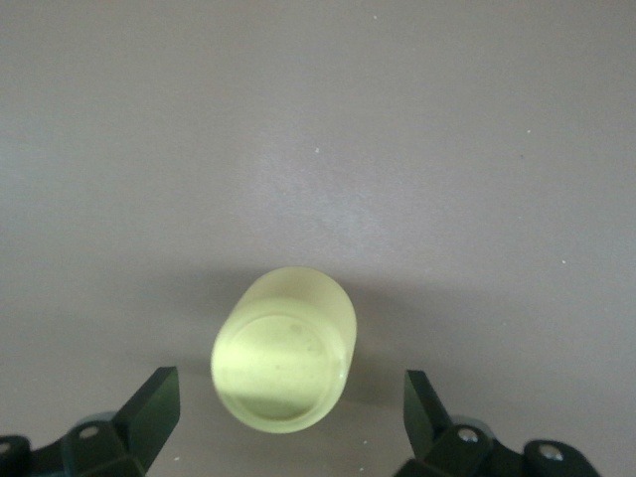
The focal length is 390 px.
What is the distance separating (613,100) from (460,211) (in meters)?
0.12

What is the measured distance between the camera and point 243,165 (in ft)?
0.80

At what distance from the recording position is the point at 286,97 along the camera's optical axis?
244 millimetres

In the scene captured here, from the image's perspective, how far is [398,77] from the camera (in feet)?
0.79

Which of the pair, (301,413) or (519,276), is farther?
(519,276)

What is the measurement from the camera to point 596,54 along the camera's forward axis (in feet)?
0.78

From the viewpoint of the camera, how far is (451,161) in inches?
9.40

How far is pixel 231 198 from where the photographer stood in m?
0.24

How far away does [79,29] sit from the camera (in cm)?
25.0

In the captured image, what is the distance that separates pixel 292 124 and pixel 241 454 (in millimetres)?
208

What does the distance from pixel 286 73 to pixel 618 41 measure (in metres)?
0.21

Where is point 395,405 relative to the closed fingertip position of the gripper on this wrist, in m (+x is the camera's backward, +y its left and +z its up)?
(-0.071, -0.056, -0.042)

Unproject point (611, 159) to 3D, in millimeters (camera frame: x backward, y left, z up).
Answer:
(-235, -180, 50)

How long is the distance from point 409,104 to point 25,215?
0.26m

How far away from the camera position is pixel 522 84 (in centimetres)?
23.9

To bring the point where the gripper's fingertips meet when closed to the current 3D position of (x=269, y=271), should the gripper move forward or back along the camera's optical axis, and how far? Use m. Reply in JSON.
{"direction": "forward", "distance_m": 0.076}

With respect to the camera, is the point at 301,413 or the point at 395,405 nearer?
the point at 301,413

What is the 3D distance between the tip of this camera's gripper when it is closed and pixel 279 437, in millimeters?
97

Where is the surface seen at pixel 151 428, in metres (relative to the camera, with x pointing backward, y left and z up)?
(-0.126, 0.056, -0.062)

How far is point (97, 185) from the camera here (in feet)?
0.81

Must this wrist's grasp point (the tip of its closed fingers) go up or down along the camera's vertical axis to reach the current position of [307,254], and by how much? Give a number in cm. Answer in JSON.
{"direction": "up", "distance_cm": 5.1}

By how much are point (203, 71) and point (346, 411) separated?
234mm

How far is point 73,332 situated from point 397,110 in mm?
249

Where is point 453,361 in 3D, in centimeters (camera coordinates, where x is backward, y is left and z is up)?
(-23.4, -8.1, -7.4)
